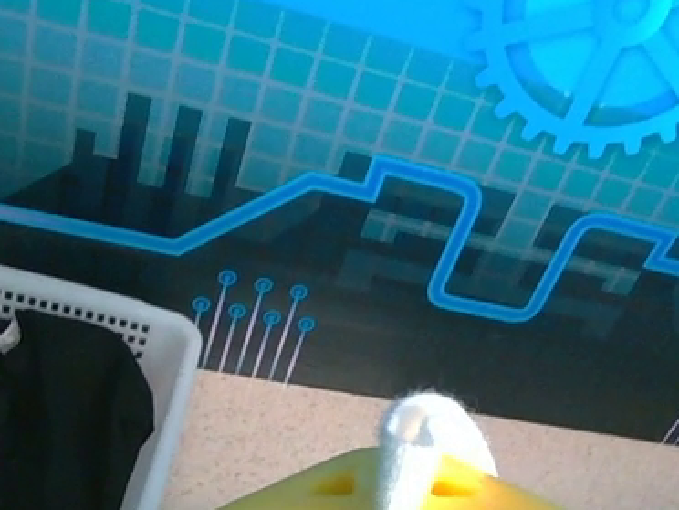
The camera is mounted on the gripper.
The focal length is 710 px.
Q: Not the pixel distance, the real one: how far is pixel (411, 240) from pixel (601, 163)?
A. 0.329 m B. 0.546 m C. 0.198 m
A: C. 0.198 m
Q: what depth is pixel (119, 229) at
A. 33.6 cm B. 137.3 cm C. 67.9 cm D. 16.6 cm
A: C. 67.9 cm
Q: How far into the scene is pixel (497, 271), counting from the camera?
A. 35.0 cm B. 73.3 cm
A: B. 73.3 cm
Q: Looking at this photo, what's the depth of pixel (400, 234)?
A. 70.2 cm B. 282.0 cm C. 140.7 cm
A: A. 70.2 cm
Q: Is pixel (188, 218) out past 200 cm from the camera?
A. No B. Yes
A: A. No
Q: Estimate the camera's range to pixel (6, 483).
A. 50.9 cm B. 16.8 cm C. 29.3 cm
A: A. 50.9 cm
